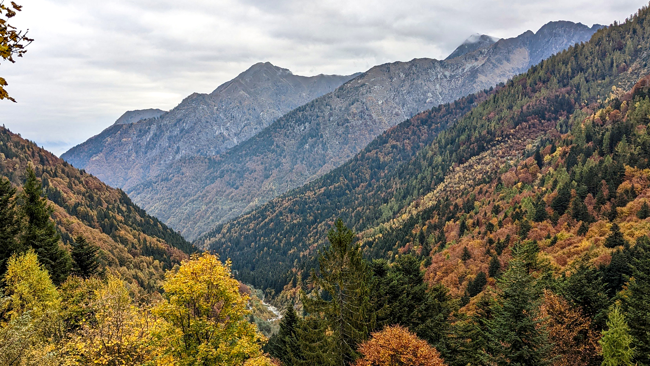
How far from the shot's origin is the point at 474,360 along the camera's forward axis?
1468 inches

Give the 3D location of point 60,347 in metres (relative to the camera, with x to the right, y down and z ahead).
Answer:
(-18.46, 11.39, 23.59)

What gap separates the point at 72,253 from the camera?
50320 millimetres

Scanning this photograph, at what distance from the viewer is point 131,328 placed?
82.7 feet

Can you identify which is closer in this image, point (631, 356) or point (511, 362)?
point (511, 362)

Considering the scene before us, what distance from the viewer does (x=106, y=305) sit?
25825 mm

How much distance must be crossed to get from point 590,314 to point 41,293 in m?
58.3

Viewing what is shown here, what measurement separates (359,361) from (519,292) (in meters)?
14.9

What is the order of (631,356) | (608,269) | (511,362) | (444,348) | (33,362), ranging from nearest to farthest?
(33,362), (511,362), (631,356), (444,348), (608,269)

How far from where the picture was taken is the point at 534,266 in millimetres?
59081

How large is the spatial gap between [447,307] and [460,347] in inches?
405

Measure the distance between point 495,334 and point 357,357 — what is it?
44.6ft

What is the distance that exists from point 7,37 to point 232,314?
69.0ft

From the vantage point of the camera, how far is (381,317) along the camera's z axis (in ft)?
148

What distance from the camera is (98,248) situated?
187 feet

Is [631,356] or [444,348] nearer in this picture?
[631,356]

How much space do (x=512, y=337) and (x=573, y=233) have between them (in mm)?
67375

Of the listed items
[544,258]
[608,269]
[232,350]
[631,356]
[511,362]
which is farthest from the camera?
[544,258]

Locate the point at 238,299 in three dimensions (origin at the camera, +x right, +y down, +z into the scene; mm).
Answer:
(-5986, 8013, 23867)

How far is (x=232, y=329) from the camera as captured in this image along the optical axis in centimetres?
2343

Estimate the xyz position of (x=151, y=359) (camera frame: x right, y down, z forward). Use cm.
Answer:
(-1151, 1166, 2269)

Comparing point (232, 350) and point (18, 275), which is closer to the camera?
point (232, 350)

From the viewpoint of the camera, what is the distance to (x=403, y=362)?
32428 mm
